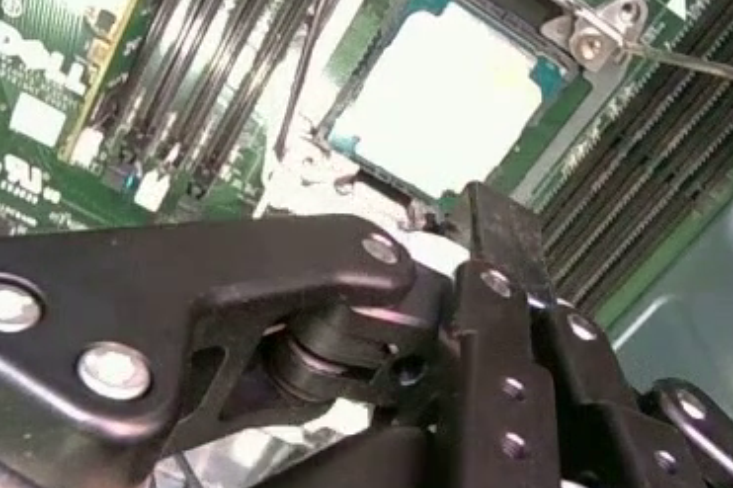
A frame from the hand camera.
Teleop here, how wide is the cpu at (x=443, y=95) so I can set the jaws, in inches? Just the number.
1.7
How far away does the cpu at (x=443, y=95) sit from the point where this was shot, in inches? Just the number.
8.3
